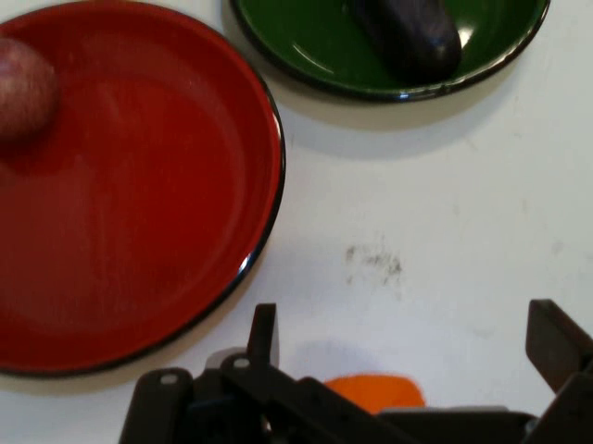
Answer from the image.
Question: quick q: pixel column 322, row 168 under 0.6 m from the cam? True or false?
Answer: true

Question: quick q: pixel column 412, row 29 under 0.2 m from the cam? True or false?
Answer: false

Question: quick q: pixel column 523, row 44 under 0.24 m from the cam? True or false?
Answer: false

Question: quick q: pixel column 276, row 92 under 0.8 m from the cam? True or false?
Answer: true

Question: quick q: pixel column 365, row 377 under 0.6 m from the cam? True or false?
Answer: true

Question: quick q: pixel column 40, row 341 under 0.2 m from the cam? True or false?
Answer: false

